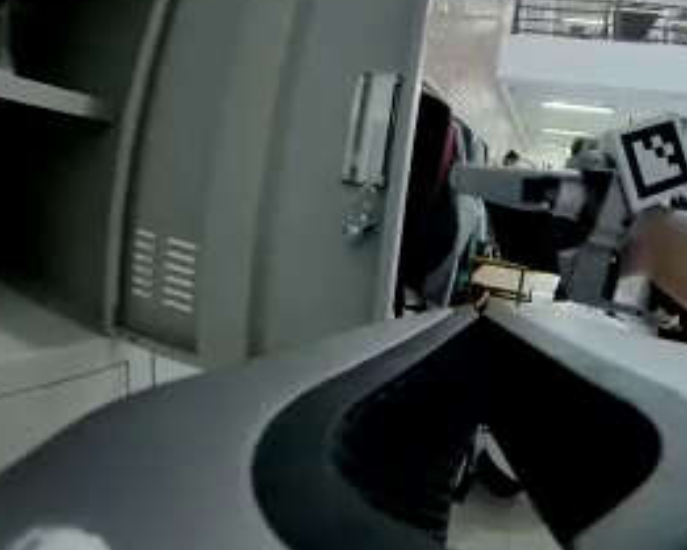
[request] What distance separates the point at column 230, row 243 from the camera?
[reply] The depth is 36.0 cm.
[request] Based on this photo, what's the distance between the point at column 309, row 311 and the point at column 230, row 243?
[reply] 8.8 cm or so.
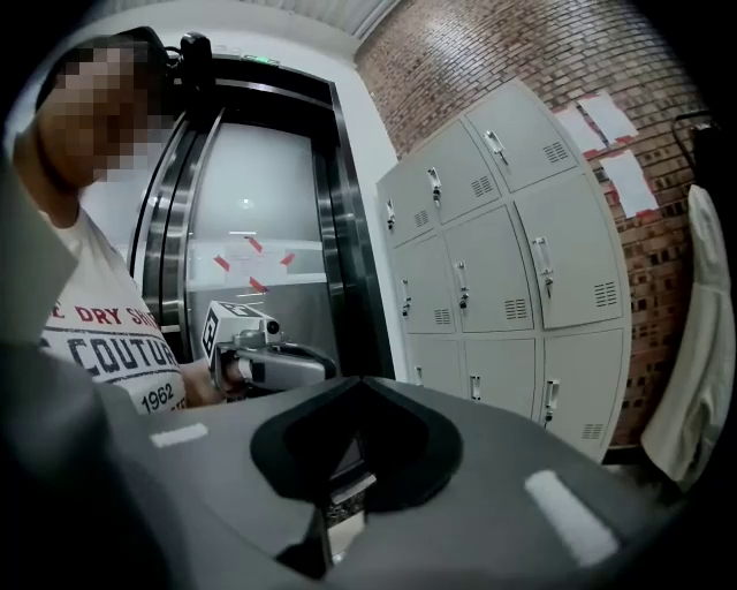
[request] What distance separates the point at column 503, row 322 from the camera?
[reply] The depth is 51.2 cm.
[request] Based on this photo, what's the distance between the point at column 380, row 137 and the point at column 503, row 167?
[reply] 130.4 cm or so.
